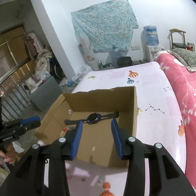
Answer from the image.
Query: What's the depth of the point at column 144, row 34 in this frame? Use m.
Result: 1.30 m.
Query: The point at column 134, row 83 is how far from the camera? Use m.
Result: 0.45 m.
Query: Guess how far the point at column 128, row 36 is from the lens. Use m.
Result: 1.45 m.
Query: Depth reading at the point at column 122, row 33? Use m.
Result: 1.44 m.
